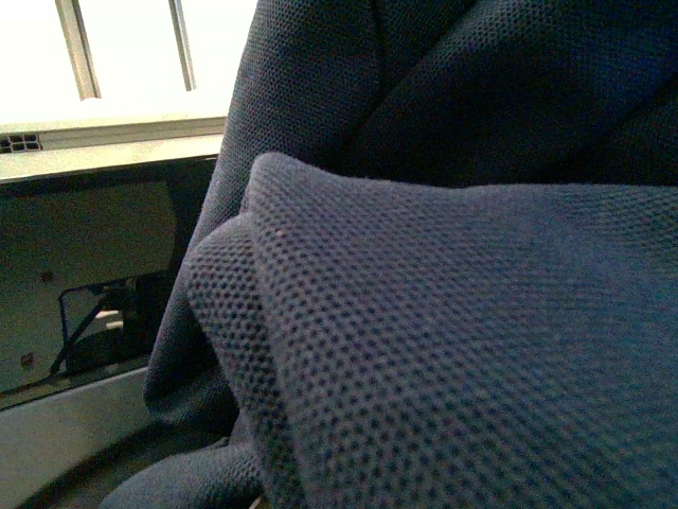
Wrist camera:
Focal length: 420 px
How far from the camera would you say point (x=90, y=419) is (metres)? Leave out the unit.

0.186

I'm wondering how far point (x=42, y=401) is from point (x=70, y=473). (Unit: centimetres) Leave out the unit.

3.5

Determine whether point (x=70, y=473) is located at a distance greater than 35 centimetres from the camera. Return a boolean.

false

